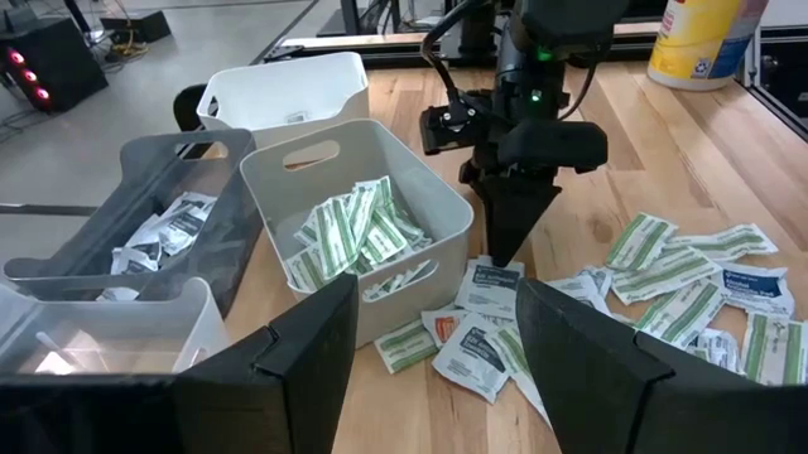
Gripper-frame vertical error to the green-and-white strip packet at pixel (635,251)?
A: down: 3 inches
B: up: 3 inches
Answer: A
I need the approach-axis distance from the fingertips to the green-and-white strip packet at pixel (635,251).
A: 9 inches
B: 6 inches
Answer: A
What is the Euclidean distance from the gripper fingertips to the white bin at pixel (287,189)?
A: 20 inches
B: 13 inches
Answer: B
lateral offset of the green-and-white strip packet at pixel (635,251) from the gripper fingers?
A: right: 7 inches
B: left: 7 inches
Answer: A
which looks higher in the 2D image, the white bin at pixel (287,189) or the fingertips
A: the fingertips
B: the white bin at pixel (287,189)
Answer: B
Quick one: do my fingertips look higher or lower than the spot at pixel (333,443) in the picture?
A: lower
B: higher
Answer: B
